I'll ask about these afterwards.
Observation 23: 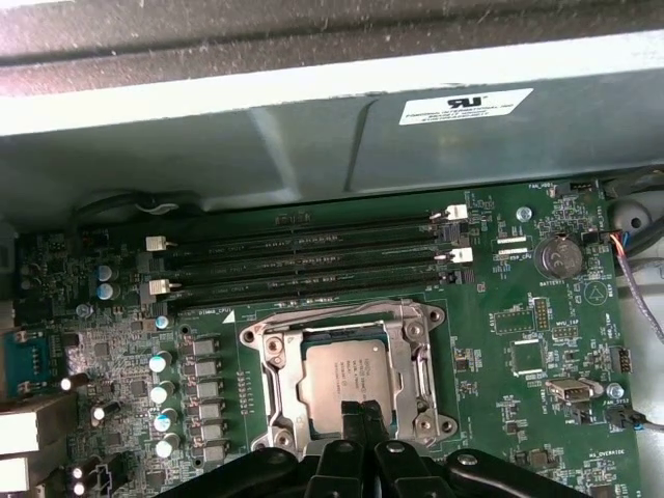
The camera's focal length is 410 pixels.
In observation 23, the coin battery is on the right.
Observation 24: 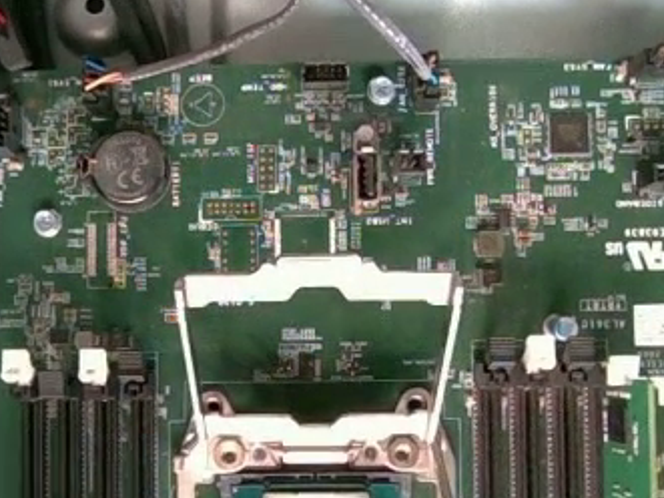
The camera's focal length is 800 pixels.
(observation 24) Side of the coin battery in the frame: left.
